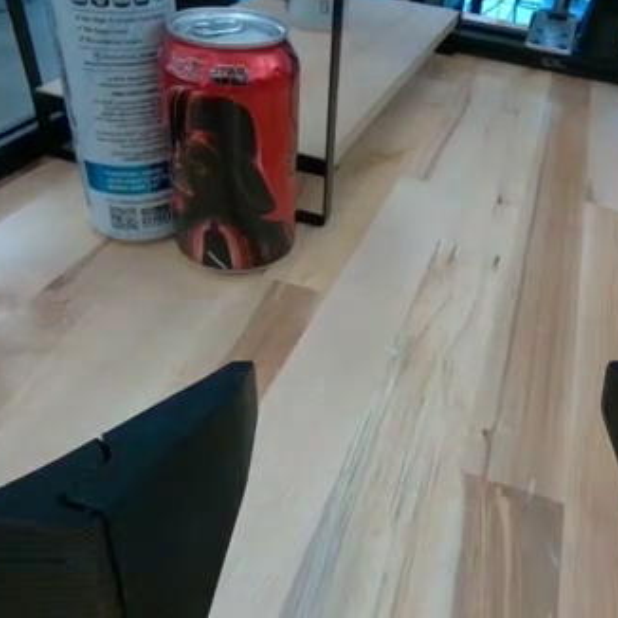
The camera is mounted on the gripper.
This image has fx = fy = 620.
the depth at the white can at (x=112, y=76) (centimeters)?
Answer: 28.2 centimeters
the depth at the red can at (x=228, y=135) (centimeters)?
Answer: 28.1 centimeters
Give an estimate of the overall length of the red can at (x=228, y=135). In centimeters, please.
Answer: 13.1 centimeters
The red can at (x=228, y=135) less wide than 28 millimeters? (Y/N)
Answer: N
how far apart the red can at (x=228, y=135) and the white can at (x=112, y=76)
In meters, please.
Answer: 0.061 meters
